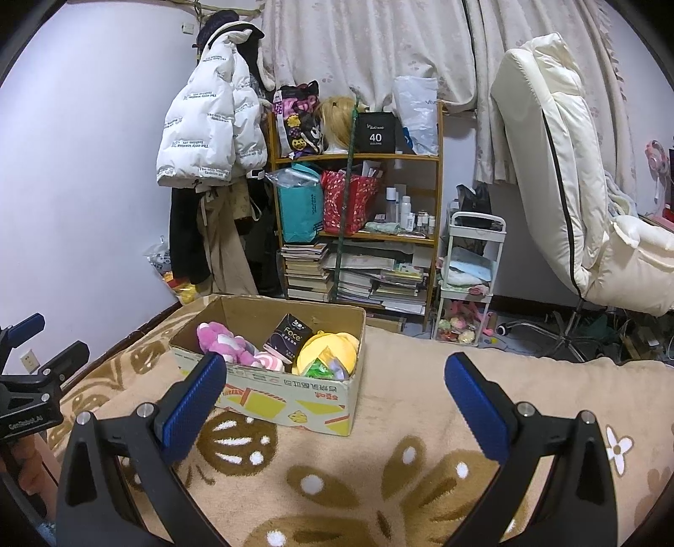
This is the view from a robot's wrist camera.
How much farther into the scene does the spot at (322, 84) lie than the spot at (145, 351)? (Unit: cm) 54.1 cm
distance from camera to the spot at (183, 110)? (Unit: cm) 66.5 cm
How far does the camera sit from the spot at (541, 161)? (Unit: cm) 48.7 cm
Which is nearer to us in this shot, the spot at (370, 287) or the spot at (524, 147)? The spot at (524, 147)
Tell me the distance between the camera and the spot at (365, 227). (Unit: cm) 107.5 cm
